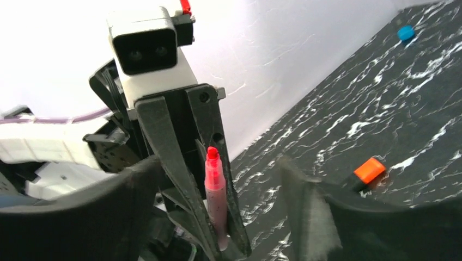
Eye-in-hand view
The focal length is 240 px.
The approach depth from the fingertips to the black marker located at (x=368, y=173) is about 8 centimeters.
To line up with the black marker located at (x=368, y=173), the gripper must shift right.
